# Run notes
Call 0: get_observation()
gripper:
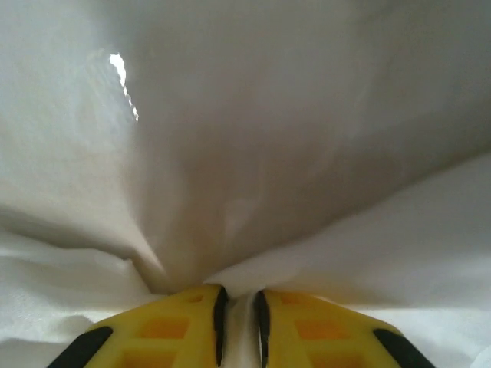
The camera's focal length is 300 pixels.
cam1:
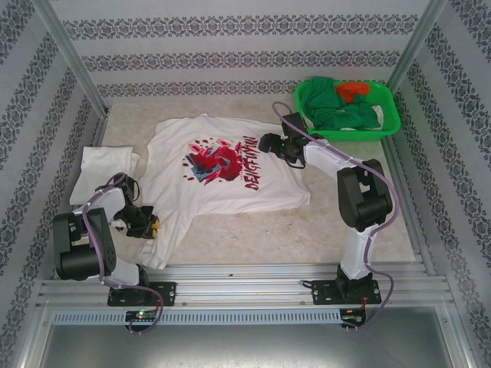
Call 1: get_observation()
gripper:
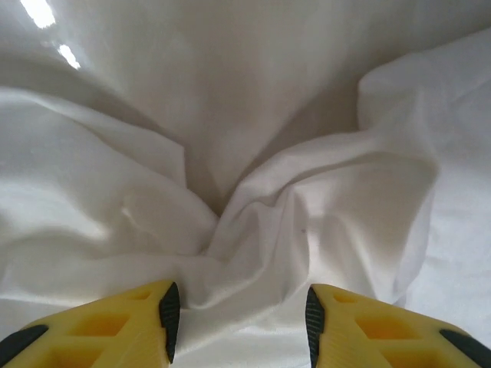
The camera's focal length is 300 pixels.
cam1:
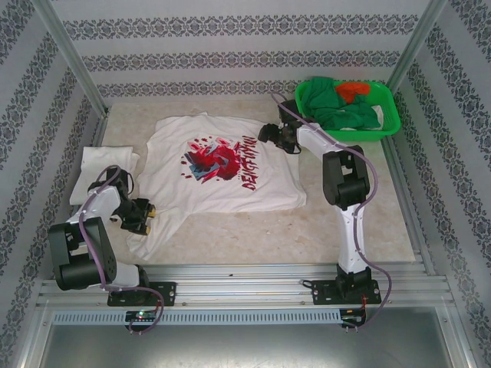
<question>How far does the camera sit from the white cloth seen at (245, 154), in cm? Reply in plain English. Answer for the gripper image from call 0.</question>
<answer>Its depth is about 8.2 centimetres.</answer>
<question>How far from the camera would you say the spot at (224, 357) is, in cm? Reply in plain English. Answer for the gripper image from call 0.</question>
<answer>It's about 9.2 centimetres away.</answer>
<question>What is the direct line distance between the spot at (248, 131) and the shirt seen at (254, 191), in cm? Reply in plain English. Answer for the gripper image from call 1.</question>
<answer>Approximately 1.9 centimetres.</answer>
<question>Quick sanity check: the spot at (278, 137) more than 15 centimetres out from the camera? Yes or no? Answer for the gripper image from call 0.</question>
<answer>no</answer>
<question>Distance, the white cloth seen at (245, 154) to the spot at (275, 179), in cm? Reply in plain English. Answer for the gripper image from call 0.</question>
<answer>About 1.1 centimetres apart.</answer>
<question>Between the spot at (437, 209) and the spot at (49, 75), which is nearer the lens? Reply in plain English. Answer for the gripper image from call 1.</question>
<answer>The spot at (49, 75) is closest.</answer>
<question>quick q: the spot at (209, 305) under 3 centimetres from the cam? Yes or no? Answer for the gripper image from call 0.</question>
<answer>no</answer>
